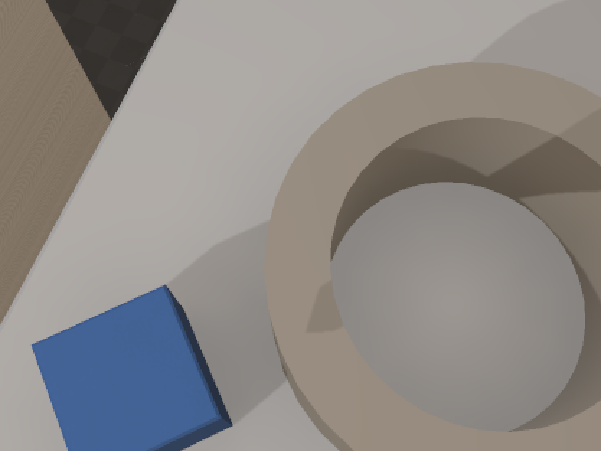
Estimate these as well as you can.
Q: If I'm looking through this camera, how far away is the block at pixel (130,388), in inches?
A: About 7.6 in from the camera.
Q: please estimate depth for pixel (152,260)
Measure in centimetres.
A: It's about 23.8 cm away.
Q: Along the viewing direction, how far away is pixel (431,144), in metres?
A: It's roughly 0.213 m from the lens.
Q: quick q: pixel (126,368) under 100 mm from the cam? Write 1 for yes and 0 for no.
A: 0
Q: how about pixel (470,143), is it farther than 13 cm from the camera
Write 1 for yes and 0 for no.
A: 1
